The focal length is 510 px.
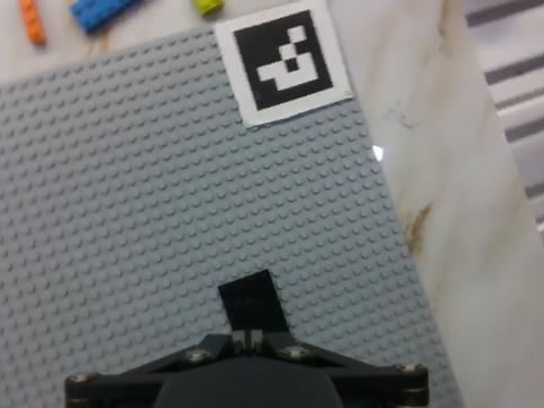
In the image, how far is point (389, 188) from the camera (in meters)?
0.324

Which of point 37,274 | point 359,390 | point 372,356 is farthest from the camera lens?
point 372,356

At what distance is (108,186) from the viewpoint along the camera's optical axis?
0.299 meters

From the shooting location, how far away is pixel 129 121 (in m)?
0.300

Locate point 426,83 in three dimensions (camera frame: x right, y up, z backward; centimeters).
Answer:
(9.8, 7.7, -33.0)

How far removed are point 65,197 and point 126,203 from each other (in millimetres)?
35

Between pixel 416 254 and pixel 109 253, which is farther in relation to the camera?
pixel 416 254

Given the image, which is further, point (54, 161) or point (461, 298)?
point (461, 298)

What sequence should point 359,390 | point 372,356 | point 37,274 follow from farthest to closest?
point 372,356 > point 37,274 > point 359,390

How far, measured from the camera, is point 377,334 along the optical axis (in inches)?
12.49

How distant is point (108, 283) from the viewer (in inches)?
11.69

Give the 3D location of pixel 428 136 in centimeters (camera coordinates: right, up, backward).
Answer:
(10.0, 4.3, -32.9)

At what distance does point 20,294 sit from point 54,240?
3.5 cm

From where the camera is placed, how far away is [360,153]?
0.321 metres

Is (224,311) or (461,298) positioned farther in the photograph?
(461,298)

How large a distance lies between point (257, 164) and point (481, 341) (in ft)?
0.588

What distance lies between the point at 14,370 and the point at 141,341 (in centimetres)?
7.1

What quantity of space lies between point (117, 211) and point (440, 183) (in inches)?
7.90

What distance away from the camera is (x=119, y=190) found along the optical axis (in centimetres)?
30.0

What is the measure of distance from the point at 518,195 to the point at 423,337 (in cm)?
11.0

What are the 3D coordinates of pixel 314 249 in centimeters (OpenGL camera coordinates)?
(2.6, -2.8, -31.4)

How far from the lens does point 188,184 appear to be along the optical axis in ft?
1.001

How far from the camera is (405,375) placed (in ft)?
0.406
